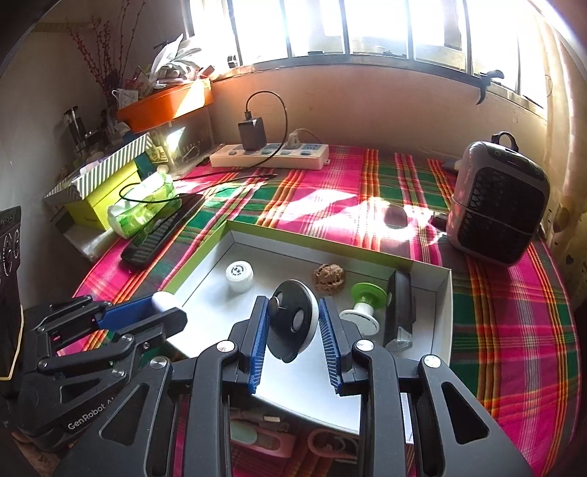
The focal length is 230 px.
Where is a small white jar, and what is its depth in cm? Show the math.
Location: (239, 274)
Edges: (235, 261), (245, 292)
Size in pixels = sqrt((245 - 235)^2 + (292 - 261)^2) = 33 px
Actual size ≈ 3.2 cm
Distance = focal length * actual size / size in pixels = 230 * 3.2 / 33 = 22.3 cm
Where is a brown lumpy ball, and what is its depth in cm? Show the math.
Location: (329, 277)
Edges: (313, 279), (345, 279)
Size in pixels = 345 - 313 = 32 px
Actual size ≈ 2.8 cm
Distance = focal length * actual size / size in pixels = 230 * 2.8 / 32 = 20.1 cm
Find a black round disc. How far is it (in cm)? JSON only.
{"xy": [293, 323], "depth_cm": 10.3}
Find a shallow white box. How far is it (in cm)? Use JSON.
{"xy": [444, 293], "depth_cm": 15.9}
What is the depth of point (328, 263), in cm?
22.2
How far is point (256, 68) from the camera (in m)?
0.432
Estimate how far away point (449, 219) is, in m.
0.214
